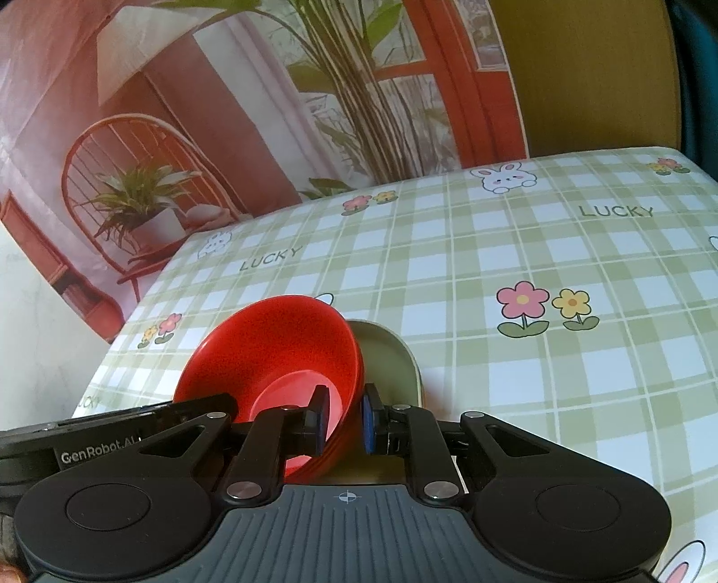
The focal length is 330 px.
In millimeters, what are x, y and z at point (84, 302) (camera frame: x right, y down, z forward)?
(-800, -36, 826)

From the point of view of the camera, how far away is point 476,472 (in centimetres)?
7.0

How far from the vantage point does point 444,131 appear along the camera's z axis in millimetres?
428

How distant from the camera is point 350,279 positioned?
1.102ft

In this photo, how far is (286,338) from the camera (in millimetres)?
214

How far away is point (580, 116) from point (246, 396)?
58.1 cm

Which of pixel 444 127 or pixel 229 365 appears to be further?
pixel 444 127

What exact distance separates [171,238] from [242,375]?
1.993 ft

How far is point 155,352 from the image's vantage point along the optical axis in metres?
0.394

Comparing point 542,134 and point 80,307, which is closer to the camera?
point 542,134

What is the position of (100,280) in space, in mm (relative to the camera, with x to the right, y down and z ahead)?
(-681, -95, 773)

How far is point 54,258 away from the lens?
69.6cm

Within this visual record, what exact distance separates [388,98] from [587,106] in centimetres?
31.8

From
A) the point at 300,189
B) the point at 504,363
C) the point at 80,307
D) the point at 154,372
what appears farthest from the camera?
the point at 80,307

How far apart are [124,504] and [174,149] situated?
0.626 meters

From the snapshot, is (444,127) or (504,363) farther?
(444,127)

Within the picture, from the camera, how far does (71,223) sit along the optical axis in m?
0.616

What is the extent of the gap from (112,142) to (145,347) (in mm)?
413

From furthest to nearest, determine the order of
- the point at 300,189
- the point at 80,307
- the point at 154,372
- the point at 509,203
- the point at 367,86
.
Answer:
the point at 80,307 > the point at 300,189 > the point at 367,86 > the point at 154,372 > the point at 509,203

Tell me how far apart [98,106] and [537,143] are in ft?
2.449

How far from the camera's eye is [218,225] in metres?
0.663

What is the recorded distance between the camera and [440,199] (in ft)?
1.252

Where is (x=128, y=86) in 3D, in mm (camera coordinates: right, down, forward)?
(-363, -387, 388)
